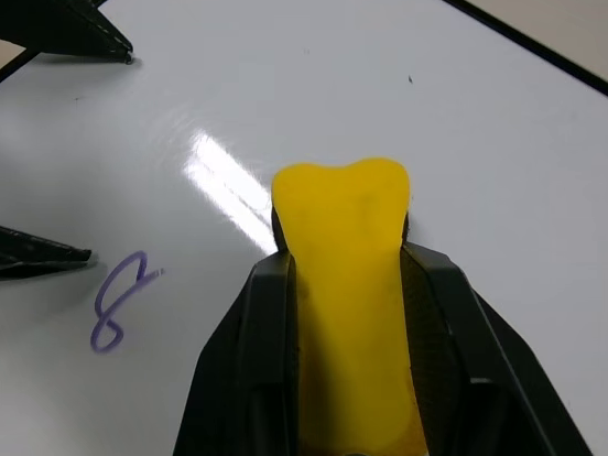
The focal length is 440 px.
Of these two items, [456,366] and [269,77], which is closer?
[456,366]

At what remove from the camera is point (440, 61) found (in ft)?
0.465

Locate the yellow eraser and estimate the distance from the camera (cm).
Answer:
[347,290], 9.6 cm

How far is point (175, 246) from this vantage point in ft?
0.433

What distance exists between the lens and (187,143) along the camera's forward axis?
142 mm

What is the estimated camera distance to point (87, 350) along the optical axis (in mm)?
125

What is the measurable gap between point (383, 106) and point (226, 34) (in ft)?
0.206

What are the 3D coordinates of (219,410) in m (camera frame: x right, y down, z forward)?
(-0.012, 0.025, 0.061)

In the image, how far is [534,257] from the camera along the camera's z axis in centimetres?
12.0

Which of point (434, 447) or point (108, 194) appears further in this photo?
point (108, 194)

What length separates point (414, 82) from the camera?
0.140m

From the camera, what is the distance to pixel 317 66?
14.6 centimetres

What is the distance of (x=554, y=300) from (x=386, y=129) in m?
0.069

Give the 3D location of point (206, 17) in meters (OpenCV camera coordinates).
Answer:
(-0.036, -0.077, 0.157)

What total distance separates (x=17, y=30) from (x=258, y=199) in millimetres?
94

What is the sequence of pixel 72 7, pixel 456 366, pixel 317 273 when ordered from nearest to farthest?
pixel 456 366 → pixel 317 273 → pixel 72 7

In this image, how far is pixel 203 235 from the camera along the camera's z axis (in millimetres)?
132

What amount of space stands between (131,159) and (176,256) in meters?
0.038
